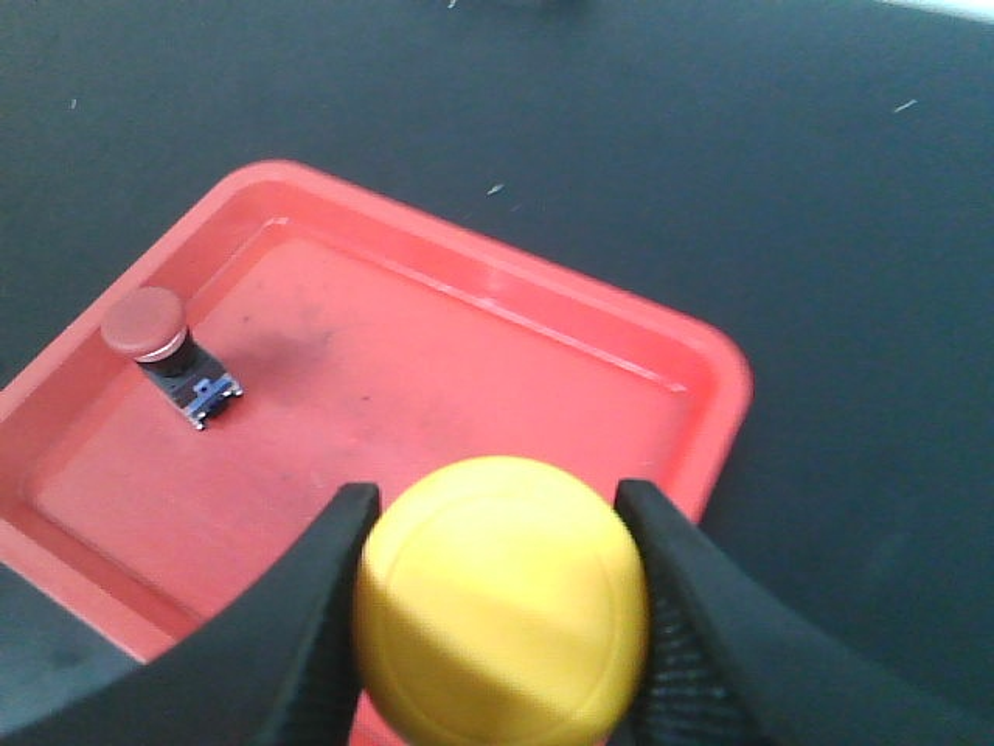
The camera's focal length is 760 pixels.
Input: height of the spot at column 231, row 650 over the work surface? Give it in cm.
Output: Its height is 28.4 cm.
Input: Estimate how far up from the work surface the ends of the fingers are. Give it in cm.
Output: The tips are 24.2 cm up.
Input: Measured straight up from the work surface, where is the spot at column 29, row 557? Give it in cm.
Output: It's 3.4 cm up.
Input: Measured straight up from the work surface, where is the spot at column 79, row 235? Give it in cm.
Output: It's 0.0 cm up.
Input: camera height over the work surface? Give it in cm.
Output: The camera is at 35.8 cm.
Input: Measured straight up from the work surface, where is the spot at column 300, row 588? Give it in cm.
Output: Its height is 27.7 cm.
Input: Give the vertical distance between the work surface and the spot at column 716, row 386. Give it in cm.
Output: Its height is 3.2 cm.
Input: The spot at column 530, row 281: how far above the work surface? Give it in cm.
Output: Its height is 3.2 cm.
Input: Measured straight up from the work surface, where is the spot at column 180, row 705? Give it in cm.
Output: Its height is 28.8 cm.
